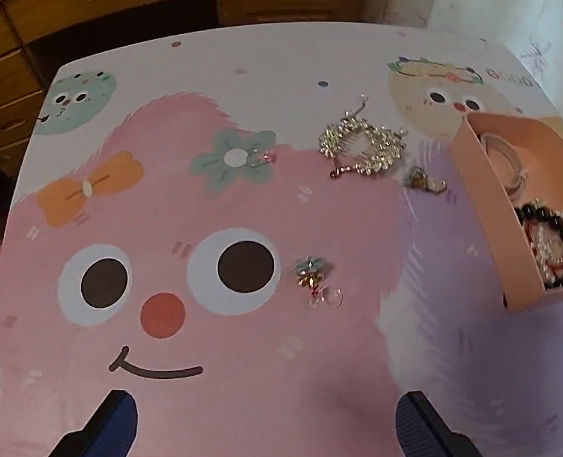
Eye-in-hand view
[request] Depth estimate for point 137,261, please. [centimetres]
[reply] Around 27.2 cm.
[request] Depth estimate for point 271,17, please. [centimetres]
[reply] Around 79.8 cm.
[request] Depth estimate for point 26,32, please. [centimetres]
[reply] Around 65.5 cm.
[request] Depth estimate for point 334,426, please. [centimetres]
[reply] Around 21.4 cm.
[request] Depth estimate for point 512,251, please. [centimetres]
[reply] Around 25.0 cm.
